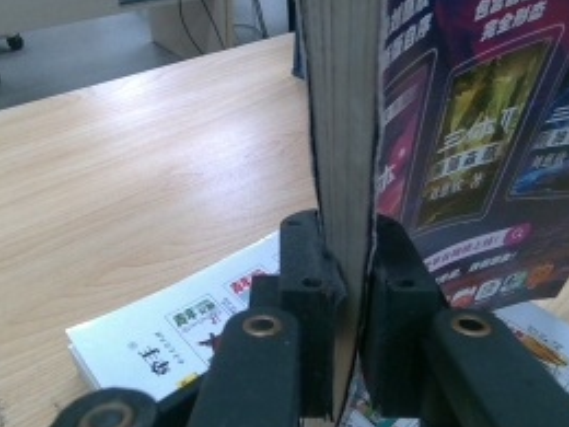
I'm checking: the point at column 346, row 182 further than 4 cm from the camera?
Yes
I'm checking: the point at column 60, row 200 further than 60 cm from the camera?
No
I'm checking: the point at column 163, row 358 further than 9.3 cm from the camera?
Yes
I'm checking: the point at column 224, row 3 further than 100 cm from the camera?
Yes
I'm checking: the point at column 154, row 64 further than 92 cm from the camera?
Yes
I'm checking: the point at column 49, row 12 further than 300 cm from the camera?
No
